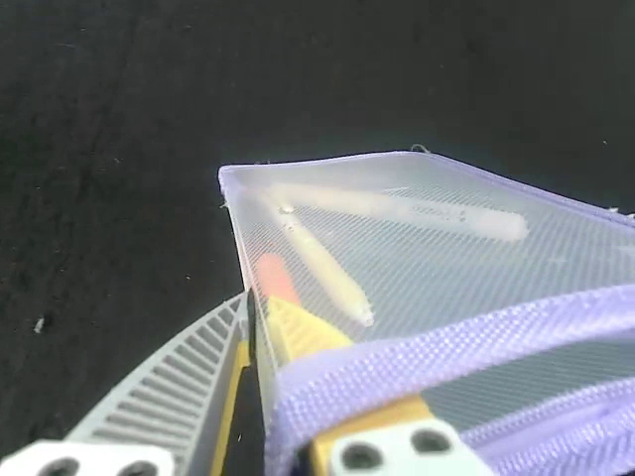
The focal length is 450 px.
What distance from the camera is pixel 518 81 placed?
28.6 cm

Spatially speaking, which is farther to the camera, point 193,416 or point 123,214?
point 123,214

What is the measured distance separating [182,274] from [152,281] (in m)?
0.017

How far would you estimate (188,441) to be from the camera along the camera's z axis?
0.080 meters

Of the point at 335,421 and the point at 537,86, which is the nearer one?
the point at 335,421

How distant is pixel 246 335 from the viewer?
124 mm

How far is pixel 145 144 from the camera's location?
246mm

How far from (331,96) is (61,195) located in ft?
0.526

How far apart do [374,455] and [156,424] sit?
0.040 m

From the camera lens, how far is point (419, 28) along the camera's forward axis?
0.277 meters

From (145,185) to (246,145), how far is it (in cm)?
6.0

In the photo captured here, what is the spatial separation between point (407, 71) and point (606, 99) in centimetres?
13.6

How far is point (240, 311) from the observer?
0.422ft

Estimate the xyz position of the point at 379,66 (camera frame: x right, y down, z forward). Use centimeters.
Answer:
(4.3, -9.9, 27.2)

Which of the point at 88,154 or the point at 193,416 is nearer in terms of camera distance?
the point at 193,416

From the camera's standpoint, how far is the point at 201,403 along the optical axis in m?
0.090

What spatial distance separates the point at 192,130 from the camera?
250 mm

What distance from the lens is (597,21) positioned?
29.6cm

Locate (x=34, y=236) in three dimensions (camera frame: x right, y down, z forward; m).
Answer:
(-0.148, 0.003, 0.245)

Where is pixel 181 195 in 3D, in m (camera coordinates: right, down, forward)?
(-0.071, -0.020, 0.252)

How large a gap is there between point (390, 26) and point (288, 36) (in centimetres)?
6.4
